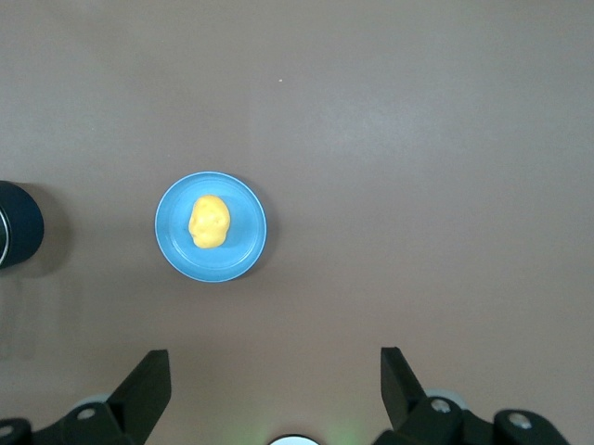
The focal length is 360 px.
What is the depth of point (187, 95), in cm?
62.0
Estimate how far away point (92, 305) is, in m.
0.679
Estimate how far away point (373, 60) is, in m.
0.604
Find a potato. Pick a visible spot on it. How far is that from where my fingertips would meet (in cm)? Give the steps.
Where the fingertips would meet: pixel (275, 354), depth ≈ 16.4 cm
Potato: pixel (211, 222), depth ≈ 59.5 cm
Ahead = object depth - fingertip depth = 59.5 - 16.4 = 43.1 cm
Right of the fingertips ≈ -13.5 cm
Down from the fingertips ≈ -6.1 cm
Distance = √(ahead² + right² + down²) = √(43.1² + (-13.5)² + (-6.1)²) = 45.6 cm
